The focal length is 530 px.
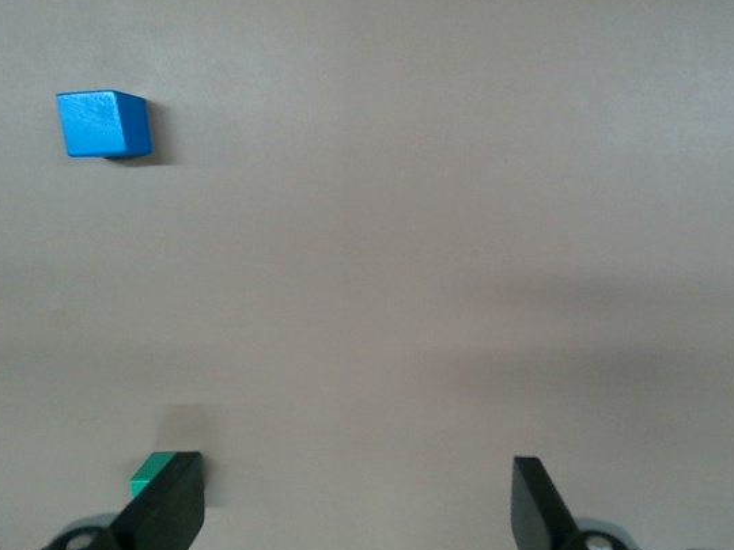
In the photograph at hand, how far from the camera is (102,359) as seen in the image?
53.0 centimetres

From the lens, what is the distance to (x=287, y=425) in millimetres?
537

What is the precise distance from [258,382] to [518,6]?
1.380 ft

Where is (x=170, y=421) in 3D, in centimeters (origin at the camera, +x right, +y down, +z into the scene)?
(-19.8, 14.9, 54.2)

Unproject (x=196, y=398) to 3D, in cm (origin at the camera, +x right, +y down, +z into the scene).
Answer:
(-17.0, 12.4, 53.5)

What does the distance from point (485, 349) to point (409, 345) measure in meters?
0.075

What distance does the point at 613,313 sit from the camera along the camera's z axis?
49.6 centimetres

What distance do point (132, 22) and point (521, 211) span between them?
1.240 feet

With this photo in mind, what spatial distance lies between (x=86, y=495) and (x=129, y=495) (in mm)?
46

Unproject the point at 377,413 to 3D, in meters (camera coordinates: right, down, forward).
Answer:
(0.011, 0.140, 0.530)

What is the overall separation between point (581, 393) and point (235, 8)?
0.480 m

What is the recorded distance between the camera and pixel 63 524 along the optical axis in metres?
0.574

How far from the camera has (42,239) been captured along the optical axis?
505 mm

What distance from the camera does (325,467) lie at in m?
0.546

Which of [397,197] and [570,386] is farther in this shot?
[570,386]

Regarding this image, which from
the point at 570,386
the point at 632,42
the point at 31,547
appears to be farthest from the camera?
the point at 31,547

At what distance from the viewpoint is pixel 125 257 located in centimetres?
50.6

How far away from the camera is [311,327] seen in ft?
1.682

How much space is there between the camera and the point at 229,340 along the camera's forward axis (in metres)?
0.519

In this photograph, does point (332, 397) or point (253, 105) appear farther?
point (332, 397)

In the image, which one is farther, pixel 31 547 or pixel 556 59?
pixel 31 547

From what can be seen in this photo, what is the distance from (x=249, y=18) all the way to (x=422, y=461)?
17.70 inches

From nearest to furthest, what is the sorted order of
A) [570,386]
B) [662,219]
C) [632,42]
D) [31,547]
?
[632,42], [662,219], [570,386], [31,547]
